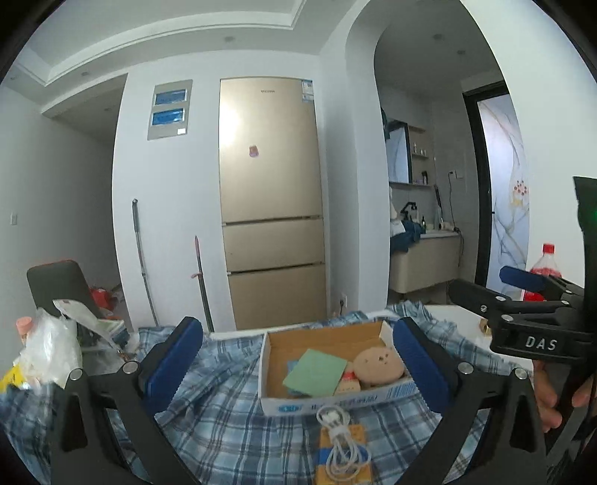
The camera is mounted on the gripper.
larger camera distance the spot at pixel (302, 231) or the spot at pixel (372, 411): spot at pixel (302, 231)
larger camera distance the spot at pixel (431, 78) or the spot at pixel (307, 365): spot at pixel (431, 78)
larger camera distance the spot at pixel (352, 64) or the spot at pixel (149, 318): spot at pixel (149, 318)
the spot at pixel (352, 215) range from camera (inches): 56
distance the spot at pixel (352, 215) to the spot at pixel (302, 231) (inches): 17
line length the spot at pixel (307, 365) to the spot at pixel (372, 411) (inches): 5
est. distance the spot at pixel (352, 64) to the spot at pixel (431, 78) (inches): 41
